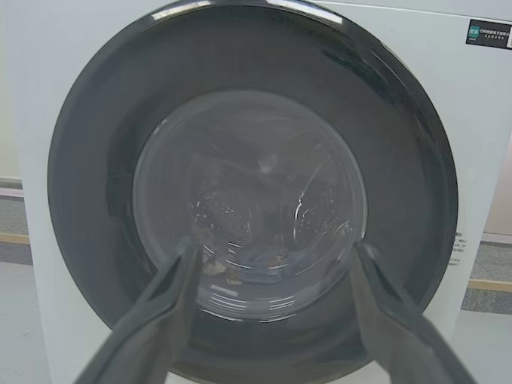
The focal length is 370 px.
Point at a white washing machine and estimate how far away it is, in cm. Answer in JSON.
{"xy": [268, 90], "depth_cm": 39.6}
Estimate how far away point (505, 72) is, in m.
0.393
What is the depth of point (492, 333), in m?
1.051
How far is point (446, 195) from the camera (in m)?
0.396
